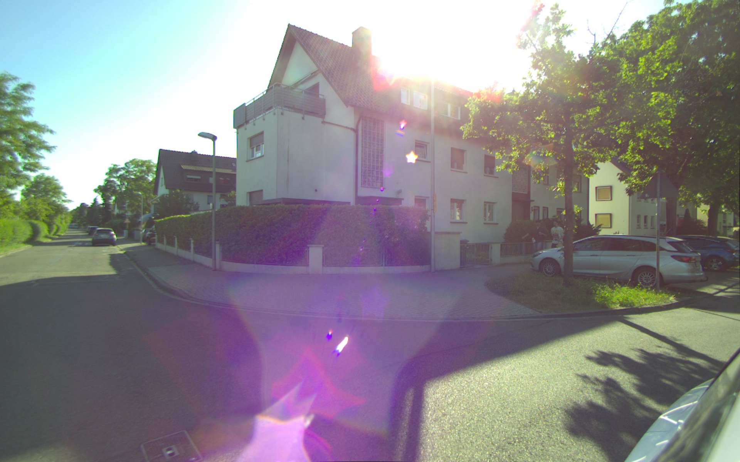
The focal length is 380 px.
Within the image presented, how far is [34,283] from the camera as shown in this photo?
1039 centimetres

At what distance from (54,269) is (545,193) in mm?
28338

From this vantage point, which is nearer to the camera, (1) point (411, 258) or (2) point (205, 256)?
(1) point (411, 258)

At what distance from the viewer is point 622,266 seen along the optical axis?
11.0 meters

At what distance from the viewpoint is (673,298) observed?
8.51 meters

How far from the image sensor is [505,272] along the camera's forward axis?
12.4 metres

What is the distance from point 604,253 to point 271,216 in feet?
33.4

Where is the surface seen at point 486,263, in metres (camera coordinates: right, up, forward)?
(4.80, -1.41, 15.10)

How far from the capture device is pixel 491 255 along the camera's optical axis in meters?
15.3

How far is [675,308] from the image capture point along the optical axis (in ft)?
25.5

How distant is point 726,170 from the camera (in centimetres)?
2207

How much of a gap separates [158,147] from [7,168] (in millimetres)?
34982

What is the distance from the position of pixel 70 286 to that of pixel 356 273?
758 centimetres

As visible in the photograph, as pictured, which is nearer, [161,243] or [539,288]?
[539,288]

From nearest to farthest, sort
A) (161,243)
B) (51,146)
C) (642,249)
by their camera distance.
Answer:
(642,249) < (51,146) < (161,243)

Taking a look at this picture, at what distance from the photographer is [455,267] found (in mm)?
13488

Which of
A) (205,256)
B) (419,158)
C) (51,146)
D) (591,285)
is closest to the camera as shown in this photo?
(591,285)

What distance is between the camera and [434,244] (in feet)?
41.2

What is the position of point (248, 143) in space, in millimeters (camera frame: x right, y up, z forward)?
(-6179, 4245, 20176)

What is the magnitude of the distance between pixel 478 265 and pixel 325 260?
605cm

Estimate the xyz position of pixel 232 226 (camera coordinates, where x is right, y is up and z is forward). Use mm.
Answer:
(-4432, 4, 12836)

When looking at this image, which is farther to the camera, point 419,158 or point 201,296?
point 419,158

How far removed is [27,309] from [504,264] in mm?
14085
